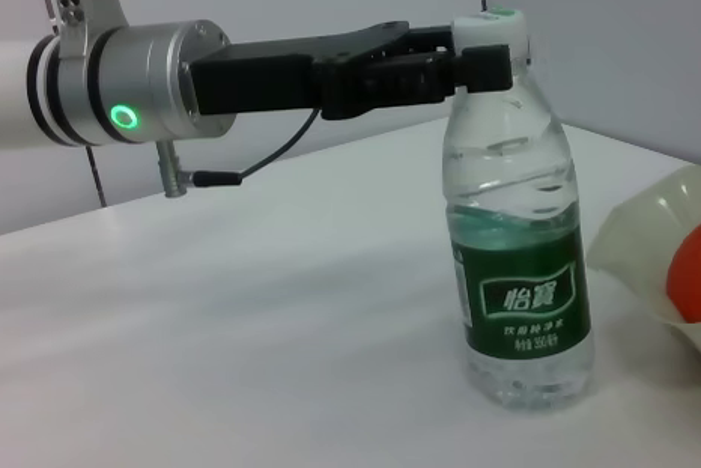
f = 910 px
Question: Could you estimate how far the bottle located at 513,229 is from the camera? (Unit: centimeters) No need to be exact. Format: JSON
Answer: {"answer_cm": 39}

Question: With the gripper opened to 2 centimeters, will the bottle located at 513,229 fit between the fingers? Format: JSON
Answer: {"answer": false}

